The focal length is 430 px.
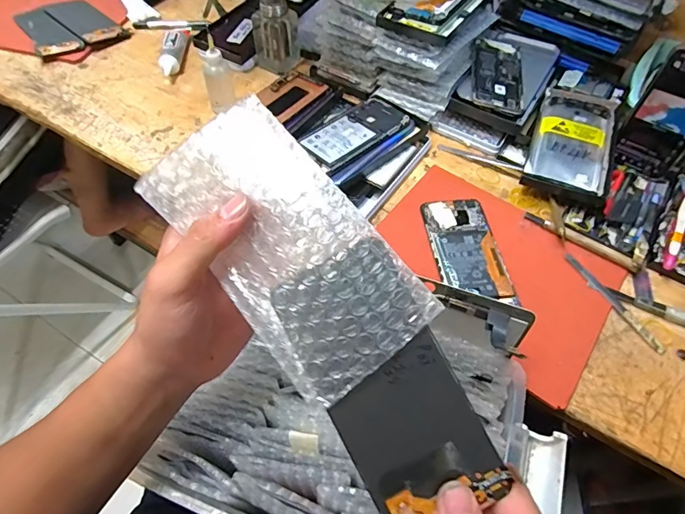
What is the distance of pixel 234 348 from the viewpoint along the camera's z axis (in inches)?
11.30

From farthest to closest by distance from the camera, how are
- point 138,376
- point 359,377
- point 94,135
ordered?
1. point 94,135
2. point 138,376
3. point 359,377

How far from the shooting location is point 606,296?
1.490 ft

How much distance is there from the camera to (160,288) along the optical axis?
0.231 meters

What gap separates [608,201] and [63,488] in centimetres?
58.9

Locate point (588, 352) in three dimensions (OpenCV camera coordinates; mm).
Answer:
(243, 94, 425)

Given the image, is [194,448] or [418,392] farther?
[194,448]

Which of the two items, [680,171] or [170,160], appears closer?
[170,160]

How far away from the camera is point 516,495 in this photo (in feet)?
0.756

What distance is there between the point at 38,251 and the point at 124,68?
850mm

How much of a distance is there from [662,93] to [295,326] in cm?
51.9

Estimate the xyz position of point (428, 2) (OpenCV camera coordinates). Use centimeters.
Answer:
(10.5, -31.0, 52.1)

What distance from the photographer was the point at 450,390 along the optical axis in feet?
0.767

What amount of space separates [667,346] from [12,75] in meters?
0.914

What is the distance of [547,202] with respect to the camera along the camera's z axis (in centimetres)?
52.6

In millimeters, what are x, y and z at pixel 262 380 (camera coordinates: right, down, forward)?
(-68, 104, 369)

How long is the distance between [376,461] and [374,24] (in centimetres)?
50.8

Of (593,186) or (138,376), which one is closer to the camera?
(138,376)

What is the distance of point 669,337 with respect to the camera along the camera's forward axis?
1.419 feet

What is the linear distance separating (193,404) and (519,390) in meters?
0.278

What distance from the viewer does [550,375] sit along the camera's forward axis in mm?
410

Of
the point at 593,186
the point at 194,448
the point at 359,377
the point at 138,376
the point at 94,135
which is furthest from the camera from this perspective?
the point at 94,135

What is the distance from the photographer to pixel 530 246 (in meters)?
0.491
